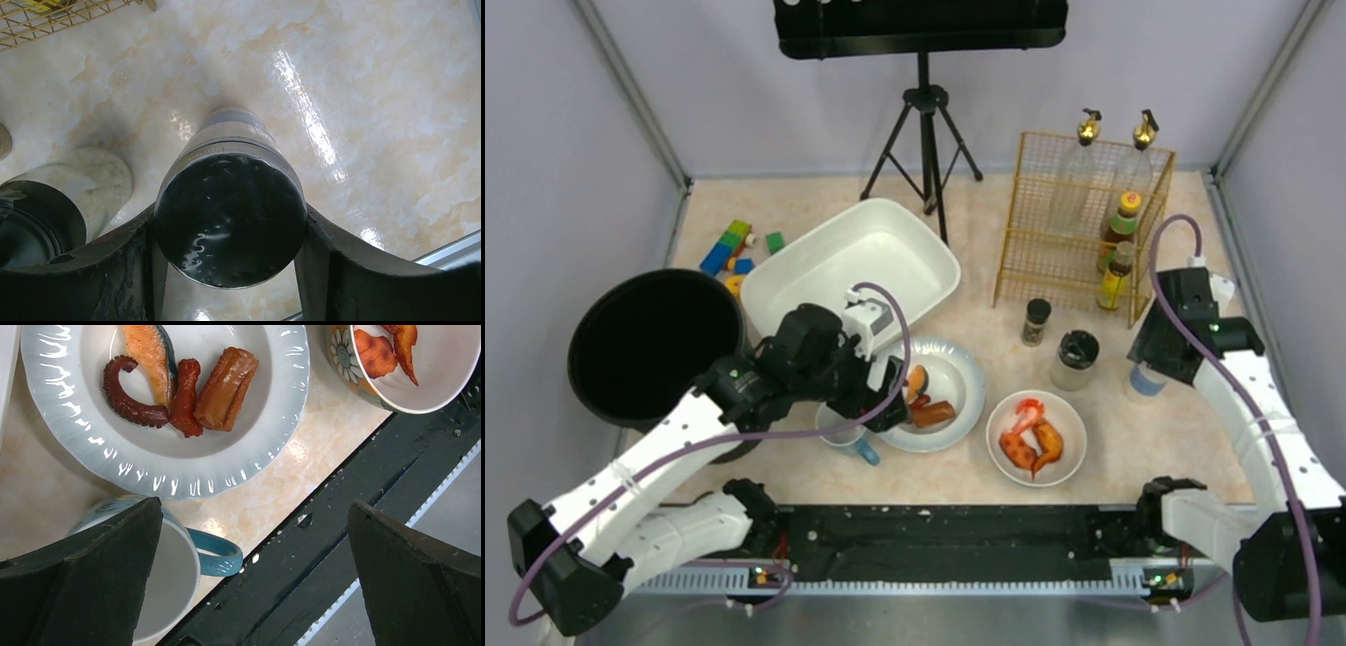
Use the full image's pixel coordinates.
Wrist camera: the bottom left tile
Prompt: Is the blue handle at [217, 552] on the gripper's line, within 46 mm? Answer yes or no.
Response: No

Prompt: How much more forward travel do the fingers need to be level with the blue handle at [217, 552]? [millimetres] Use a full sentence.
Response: The fingertips would draw even with the blue handle at [217, 552] after a forward move of 25 mm.

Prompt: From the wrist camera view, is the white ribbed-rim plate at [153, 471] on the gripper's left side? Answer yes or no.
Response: Yes

